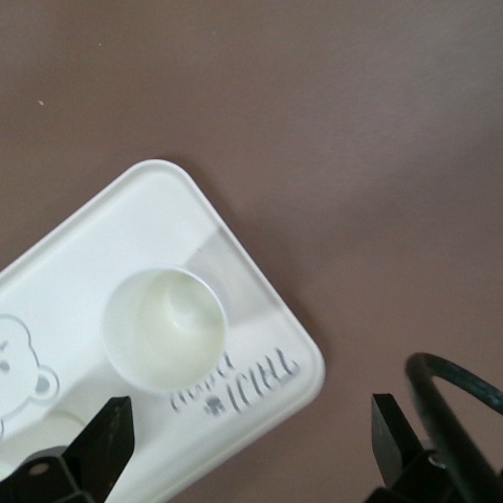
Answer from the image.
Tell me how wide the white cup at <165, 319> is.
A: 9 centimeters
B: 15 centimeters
A: 9 centimeters
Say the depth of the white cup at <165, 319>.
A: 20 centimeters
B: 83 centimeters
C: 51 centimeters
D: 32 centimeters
D: 32 centimeters
